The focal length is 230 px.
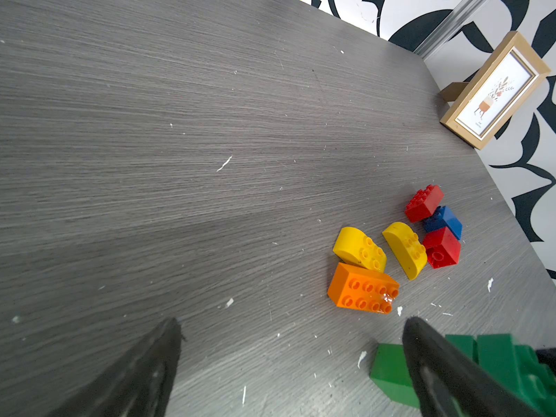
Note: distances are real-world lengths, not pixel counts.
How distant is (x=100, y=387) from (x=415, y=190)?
0.41m

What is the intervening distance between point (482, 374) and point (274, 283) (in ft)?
0.49

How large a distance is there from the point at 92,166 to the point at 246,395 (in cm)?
18.7

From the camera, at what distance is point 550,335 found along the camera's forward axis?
396mm

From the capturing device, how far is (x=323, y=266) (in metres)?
0.23

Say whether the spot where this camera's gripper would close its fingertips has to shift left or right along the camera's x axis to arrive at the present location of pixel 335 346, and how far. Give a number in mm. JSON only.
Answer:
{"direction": "right", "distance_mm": 47}

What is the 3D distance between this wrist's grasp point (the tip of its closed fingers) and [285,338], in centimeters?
10.7

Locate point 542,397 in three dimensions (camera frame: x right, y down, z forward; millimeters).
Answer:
(137, 91, 117)

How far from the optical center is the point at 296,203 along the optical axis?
0.25 meters

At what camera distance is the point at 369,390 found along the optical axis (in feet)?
0.68

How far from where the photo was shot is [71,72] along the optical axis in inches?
7.56

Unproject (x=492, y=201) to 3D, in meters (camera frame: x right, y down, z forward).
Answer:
(0.480, -0.014, 0.501)

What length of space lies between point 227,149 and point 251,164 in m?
0.03

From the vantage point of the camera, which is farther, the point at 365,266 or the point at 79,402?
the point at 365,266

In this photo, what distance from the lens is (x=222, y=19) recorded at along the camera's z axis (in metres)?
0.30

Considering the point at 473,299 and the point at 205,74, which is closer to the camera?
the point at 205,74

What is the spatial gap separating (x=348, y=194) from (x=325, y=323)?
146 mm

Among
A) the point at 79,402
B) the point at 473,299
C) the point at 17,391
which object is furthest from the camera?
the point at 473,299

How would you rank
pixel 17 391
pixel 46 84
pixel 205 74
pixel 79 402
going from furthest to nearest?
pixel 205 74 > pixel 46 84 > pixel 17 391 > pixel 79 402

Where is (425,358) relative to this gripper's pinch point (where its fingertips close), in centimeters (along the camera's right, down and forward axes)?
(5.0, 0.4, -1.2)

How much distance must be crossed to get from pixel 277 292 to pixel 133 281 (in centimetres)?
10.6

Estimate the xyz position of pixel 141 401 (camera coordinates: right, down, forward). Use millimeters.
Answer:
(-47, 62, 84)

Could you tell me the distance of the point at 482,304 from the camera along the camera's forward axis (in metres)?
0.34

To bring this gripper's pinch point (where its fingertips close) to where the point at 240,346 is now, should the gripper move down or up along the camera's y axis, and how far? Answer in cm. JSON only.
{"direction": "down", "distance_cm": 4.7}

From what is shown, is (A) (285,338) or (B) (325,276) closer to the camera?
(A) (285,338)

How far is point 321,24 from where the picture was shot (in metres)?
0.43

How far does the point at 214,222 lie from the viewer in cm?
19.9
